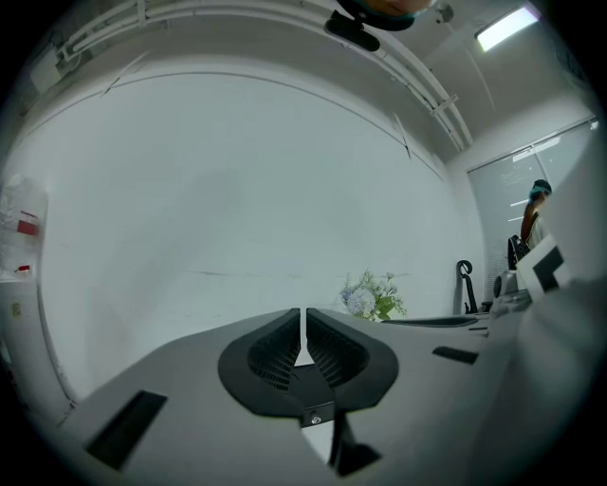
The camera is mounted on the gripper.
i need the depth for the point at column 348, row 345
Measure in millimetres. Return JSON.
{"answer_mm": 64}
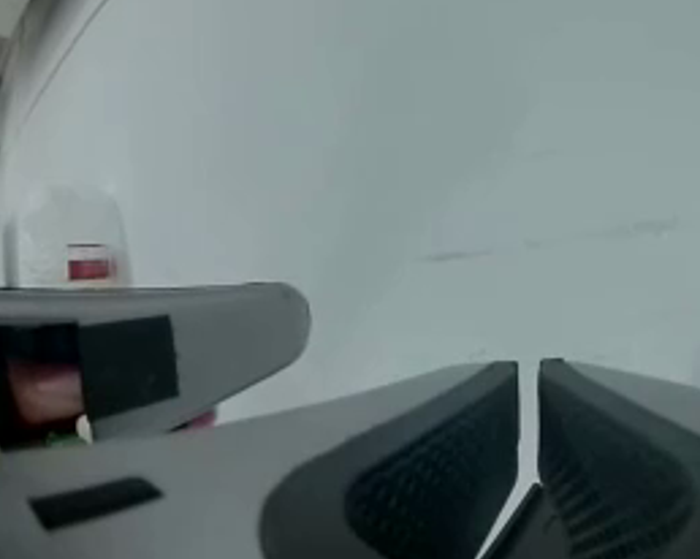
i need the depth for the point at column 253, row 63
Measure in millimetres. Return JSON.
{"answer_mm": 775}
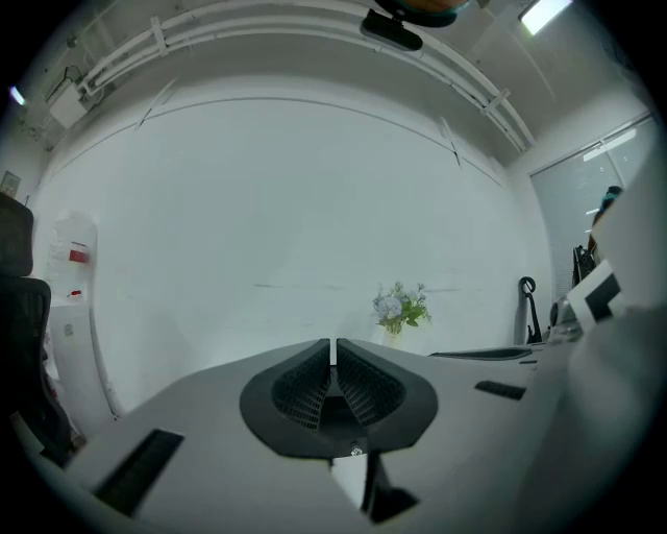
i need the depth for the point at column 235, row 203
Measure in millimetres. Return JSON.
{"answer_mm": 544}
